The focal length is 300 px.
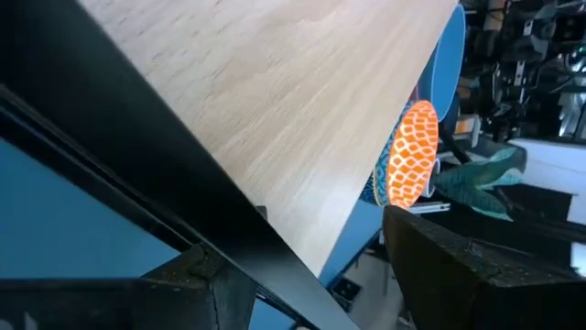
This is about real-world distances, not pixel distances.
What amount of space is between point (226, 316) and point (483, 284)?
0.054 m

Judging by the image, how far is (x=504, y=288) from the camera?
2.05 inches

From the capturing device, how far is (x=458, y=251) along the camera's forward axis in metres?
0.069

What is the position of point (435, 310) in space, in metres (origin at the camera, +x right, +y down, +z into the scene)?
(0.035, 0.035, 0.073)

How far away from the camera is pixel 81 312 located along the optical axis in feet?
0.118

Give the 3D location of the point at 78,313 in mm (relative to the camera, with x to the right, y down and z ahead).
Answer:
(-27, 18, 36)

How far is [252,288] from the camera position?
0.289 feet

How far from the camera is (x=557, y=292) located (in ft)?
0.139

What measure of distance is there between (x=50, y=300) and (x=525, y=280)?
0.247ft

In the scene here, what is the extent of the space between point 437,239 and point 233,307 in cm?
5.4

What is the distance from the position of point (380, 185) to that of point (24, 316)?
1.015ft

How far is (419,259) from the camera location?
0.259ft

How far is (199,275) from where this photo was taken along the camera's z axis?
0.059 metres

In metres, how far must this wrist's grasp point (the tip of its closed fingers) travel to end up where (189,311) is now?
0.067

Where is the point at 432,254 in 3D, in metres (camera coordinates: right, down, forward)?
(0.034, 0.021, 0.073)

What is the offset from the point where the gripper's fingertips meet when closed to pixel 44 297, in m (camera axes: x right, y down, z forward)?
(-0.040, -0.004, -0.074)

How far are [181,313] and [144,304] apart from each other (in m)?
0.011

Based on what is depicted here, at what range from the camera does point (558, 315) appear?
0.139 feet

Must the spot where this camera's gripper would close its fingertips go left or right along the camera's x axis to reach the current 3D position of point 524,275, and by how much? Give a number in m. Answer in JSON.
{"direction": "right", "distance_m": 0.035}

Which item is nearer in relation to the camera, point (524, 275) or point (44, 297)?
point (44, 297)

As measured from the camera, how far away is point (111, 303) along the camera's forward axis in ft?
0.117

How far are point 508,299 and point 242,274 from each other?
0.190ft
